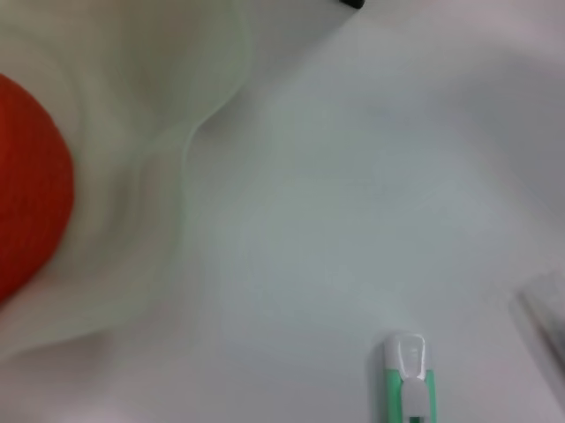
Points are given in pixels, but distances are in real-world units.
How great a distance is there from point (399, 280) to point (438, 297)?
0.01 m

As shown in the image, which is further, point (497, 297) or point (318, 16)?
point (318, 16)

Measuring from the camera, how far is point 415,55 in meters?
0.22

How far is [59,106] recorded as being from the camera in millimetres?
211

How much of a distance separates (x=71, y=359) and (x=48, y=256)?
0.122ft

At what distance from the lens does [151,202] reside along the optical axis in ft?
0.66

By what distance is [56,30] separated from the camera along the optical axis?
21.9cm

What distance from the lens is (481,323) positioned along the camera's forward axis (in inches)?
7.72

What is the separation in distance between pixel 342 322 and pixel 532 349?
0.224 ft

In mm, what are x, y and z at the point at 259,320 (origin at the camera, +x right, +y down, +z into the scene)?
(-6, 39, 195)

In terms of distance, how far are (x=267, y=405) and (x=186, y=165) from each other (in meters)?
0.09

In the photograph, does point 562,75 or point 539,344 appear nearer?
point 539,344

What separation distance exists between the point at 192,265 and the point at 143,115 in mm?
62

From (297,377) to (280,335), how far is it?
16 millimetres

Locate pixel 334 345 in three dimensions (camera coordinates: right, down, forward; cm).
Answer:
(2.1, 4.7, 19.3)

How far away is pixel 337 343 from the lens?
193mm

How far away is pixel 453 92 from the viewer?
0.721 feet

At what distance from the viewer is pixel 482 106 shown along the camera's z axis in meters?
0.22

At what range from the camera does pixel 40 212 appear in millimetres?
177

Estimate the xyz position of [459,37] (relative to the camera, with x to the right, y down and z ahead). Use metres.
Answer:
(0.076, -0.074, 0.226)

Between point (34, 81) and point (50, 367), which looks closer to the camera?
point (50, 367)
